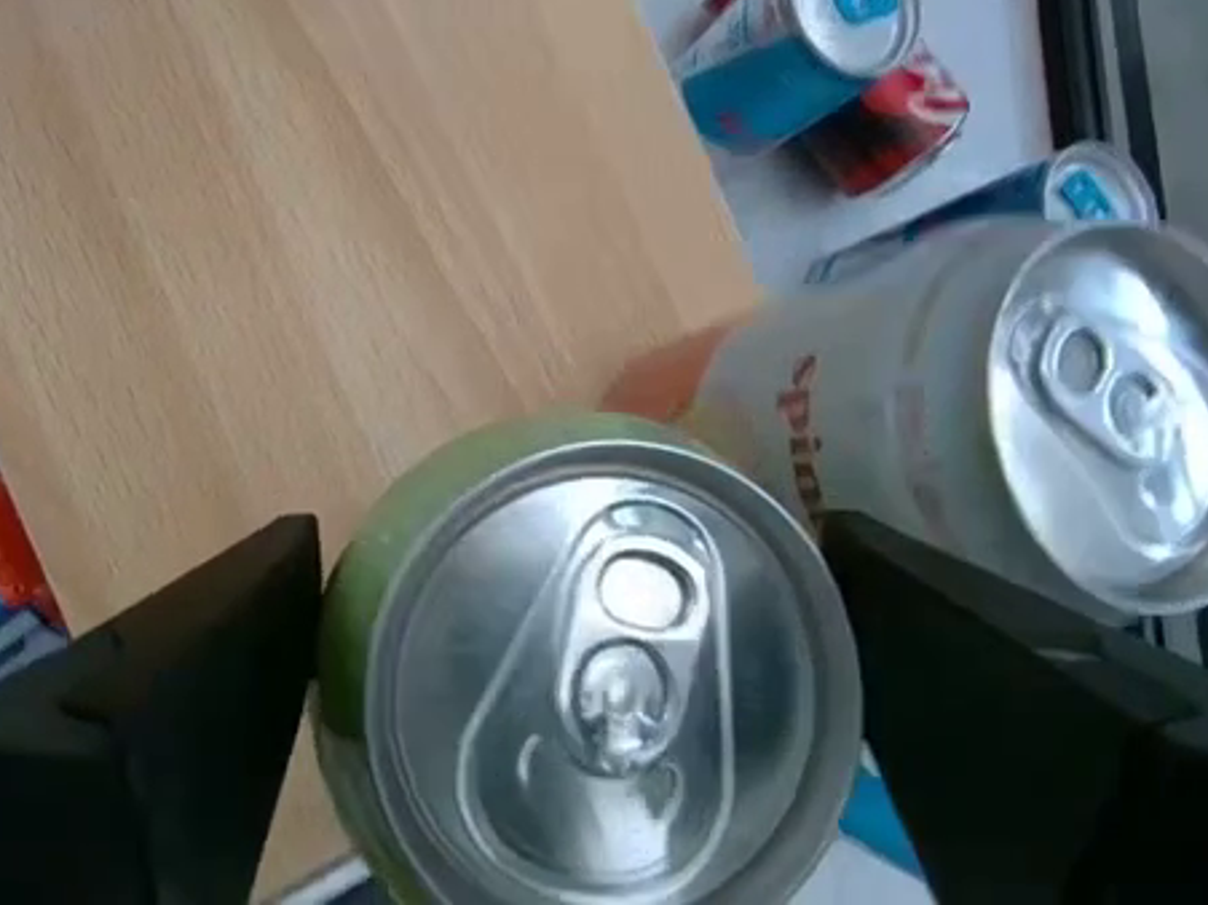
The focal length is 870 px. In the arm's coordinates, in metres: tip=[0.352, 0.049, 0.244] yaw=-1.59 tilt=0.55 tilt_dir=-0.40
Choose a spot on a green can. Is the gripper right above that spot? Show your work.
Green can: pixel (577, 614)
Going straight down, the gripper lands at: (577, 567)
Gap right in the image ≈ -0.006 m
Gap up in the image ≈ -0.004 m
Image right, in the arm's axes = (cos(yaw), sin(yaw)) = (cos(-1.59), sin(-1.59)) = (-0.019, -1.000)
Image up, in the arm's axes = (-sin(yaw), cos(yaw)) = (1.000, -0.019)
Move = gap right × image right + gap up × image up = -0.006 × (-0.019, -1.000) + (-0.004) × (1.000, -0.019) = (-0.004, 0.006) m
Target = tip + move = (0.352, 0.049) + (-0.004, 0.006) = (0.348, 0.055) m
Distance to move = √((-0.004)² + 0.006²) = 0.007 m
Lined up (within 0.02 m)? 0.007 < 0.02, so yes
